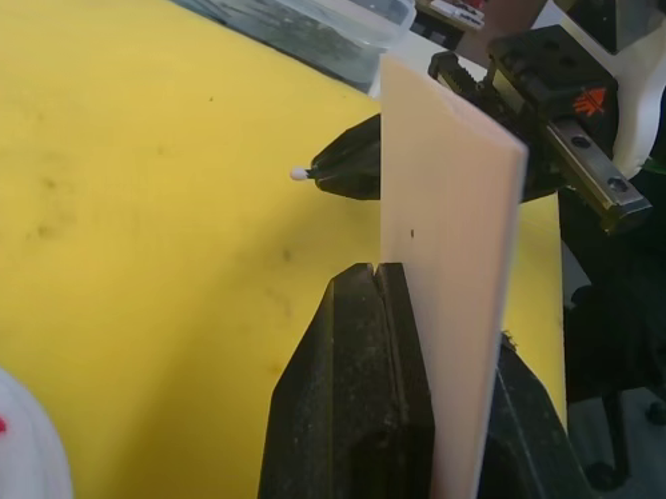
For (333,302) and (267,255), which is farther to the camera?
(267,255)

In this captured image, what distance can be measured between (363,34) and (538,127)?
0.818 feet

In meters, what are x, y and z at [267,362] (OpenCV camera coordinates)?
(-0.025, 0.043, 0.203)

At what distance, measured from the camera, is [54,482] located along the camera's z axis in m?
0.142

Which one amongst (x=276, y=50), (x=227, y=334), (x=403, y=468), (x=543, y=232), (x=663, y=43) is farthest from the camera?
(x=276, y=50)

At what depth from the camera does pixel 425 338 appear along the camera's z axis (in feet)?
0.214

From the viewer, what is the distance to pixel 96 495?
0.153m

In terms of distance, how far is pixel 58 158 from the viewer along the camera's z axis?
24.1cm

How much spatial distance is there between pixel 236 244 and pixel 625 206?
0.157 metres

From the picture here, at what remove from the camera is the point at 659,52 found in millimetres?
162

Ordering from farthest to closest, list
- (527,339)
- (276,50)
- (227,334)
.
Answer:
1. (276,50)
2. (527,339)
3. (227,334)

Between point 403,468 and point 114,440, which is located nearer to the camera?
point 403,468

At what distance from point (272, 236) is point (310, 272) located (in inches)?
1.03

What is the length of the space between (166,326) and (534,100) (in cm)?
15.4

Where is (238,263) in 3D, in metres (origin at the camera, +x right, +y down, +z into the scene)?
(-0.042, 0.006, 0.233)

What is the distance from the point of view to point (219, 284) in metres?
0.221

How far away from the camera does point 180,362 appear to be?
0.624ft

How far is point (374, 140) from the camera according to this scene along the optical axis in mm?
187

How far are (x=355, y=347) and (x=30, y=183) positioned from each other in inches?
8.27

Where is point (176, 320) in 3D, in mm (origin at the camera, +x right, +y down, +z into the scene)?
(-59, 27, 202)

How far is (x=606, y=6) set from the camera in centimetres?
14.3

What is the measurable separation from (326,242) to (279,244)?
25 mm

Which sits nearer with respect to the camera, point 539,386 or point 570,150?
point 539,386
